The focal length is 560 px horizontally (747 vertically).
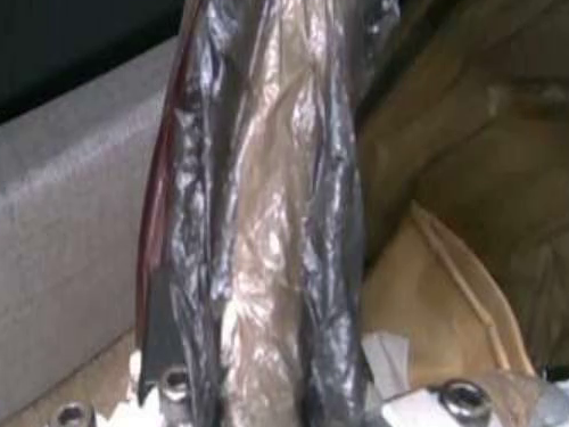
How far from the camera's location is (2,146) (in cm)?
32.1

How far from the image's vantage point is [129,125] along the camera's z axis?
357 millimetres

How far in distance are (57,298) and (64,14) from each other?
0.156m

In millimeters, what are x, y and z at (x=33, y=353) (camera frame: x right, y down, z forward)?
(-192, 81, 398)

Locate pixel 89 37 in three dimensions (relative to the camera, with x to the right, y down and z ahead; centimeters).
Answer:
(-12.5, -8.6, 34.3)

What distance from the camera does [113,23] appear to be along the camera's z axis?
351 mm

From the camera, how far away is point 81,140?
1.118ft

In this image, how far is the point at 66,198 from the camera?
0.342 metres

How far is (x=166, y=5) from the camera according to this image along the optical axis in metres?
0.374

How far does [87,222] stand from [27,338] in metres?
0.087

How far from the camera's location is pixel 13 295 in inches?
13.80

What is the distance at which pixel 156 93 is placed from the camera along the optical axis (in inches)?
14.68

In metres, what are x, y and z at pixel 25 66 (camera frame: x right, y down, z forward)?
(-0.160, -0.069, 0.323)

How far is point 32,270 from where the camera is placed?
0.352 metres
